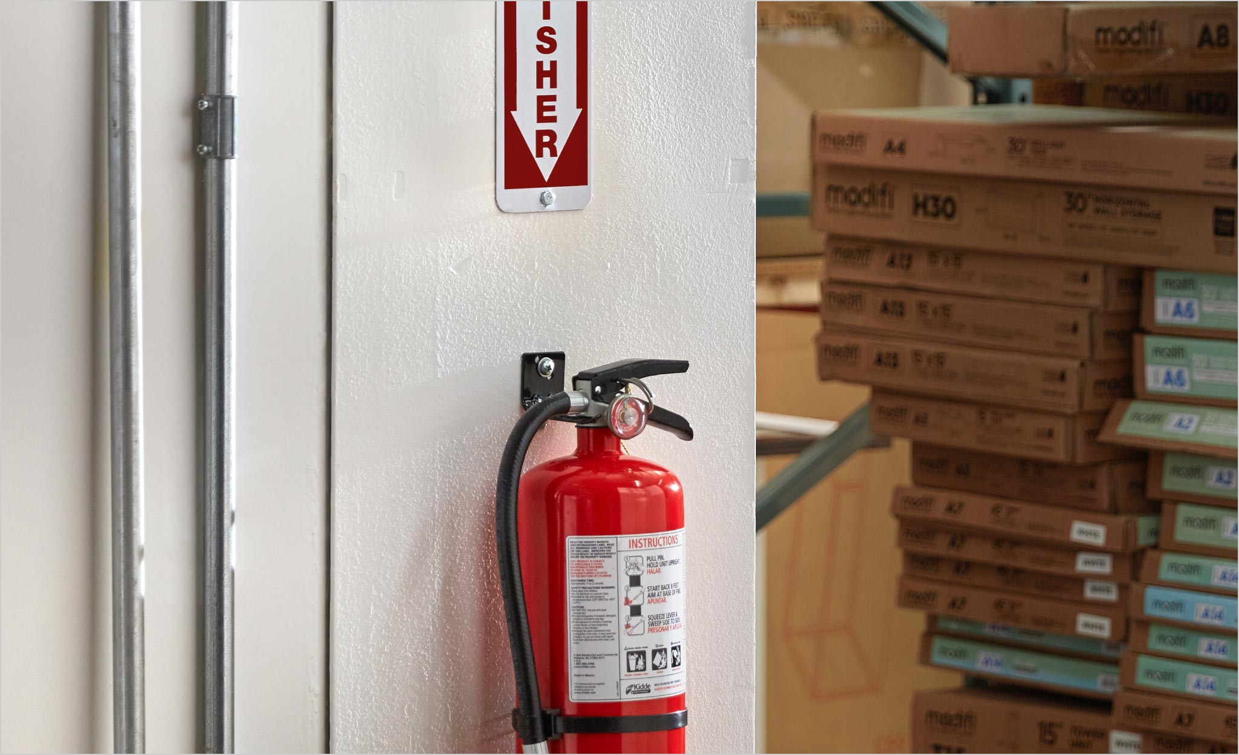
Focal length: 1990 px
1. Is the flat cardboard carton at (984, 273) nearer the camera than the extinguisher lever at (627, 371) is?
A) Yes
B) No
B) No
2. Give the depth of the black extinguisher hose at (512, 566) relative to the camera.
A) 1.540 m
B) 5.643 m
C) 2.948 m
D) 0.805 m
A) 1.540 m
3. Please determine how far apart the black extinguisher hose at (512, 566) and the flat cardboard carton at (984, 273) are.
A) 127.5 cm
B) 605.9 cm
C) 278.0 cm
A) 127.5 cm
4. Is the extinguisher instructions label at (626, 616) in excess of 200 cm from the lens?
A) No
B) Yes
A) No
